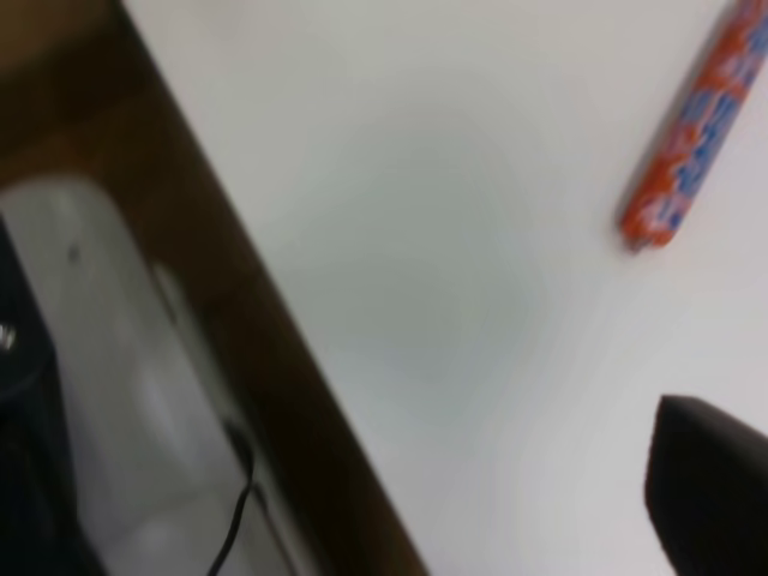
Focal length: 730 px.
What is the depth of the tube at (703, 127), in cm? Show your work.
Real size ≈ 2.4 cm
Endpoints: (680, 114), (724, 138)
Size in pixels = √((724 − 680)² + (138 − 114)²) = 50 px
Depth = focal length × real size ÷ size in pixels = 730 × 2.4 ÷ 50 = 35.0 cm
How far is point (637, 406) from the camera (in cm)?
34.0
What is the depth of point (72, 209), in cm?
56.7
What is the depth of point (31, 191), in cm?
57.2
